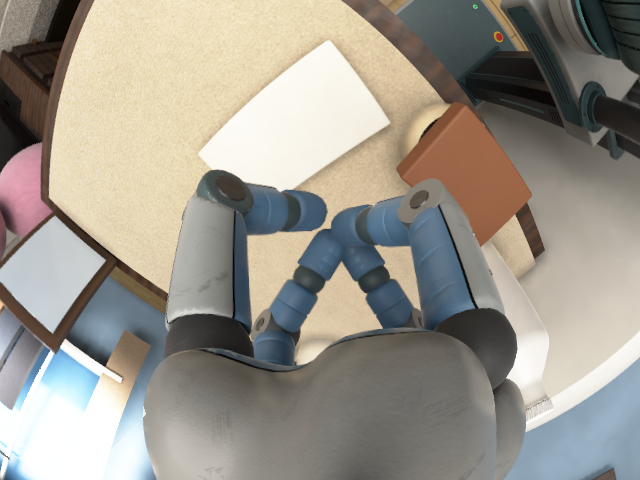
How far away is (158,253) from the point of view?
1.576ft

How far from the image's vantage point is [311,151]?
13.40 inches

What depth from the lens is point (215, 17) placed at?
0.23 meters

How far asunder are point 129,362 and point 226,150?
2.06m

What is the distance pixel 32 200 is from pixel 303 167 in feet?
2.74

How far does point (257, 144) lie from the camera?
336mm

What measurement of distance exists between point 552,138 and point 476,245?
0.92m

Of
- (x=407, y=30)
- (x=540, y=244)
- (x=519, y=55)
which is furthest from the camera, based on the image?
(x=519, y=55)

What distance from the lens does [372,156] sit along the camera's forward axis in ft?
1.15

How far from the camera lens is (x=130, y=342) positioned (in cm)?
156.3

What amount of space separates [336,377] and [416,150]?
30.2 cm

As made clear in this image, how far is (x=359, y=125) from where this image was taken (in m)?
0.32

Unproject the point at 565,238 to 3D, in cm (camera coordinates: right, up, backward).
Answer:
(57.7, 0.4, -40.9)

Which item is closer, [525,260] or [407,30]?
[407,30]

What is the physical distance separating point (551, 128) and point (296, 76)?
873 mm

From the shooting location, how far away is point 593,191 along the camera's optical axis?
37.1 cm

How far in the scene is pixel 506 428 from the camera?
36 mm

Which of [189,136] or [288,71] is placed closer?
[288,71]

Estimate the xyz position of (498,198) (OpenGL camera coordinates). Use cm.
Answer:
(24.2, 5.6, -28.7)

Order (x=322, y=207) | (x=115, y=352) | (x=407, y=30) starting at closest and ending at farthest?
(x=322, y=207)
(x=407, y=30)
(x=115, y=352)

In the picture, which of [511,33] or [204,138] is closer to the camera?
[204,138]

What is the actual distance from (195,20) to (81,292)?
1.876 ft

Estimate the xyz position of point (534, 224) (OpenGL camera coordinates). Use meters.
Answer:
(0.454, 0.033, -0.411)
